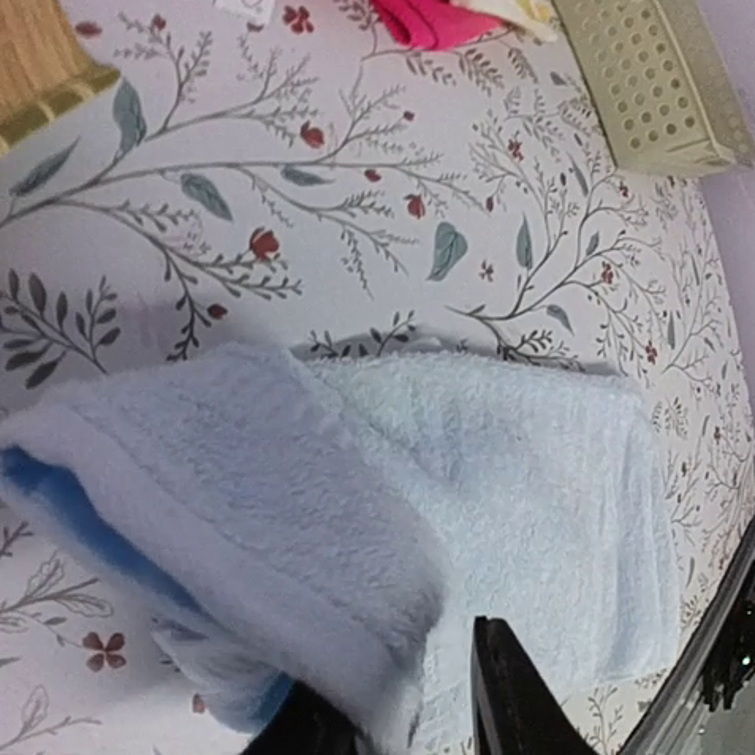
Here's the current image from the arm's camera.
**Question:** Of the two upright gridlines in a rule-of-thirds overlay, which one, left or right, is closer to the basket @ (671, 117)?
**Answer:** right

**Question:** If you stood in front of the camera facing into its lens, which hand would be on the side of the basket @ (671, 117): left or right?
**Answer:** left

